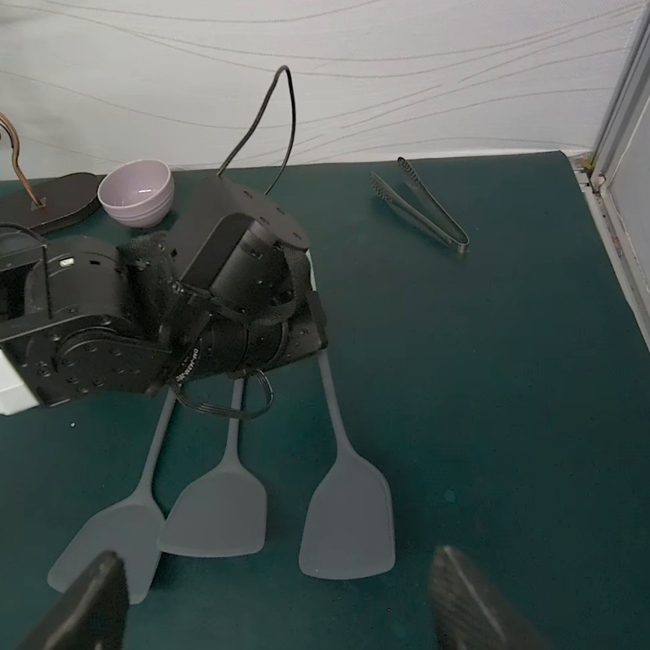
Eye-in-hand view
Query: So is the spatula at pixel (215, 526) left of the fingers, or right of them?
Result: Left
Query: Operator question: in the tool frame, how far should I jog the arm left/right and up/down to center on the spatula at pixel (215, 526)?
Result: 0.053 m left, 0.242 m down
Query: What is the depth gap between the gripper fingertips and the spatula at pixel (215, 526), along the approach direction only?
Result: 0.217 m
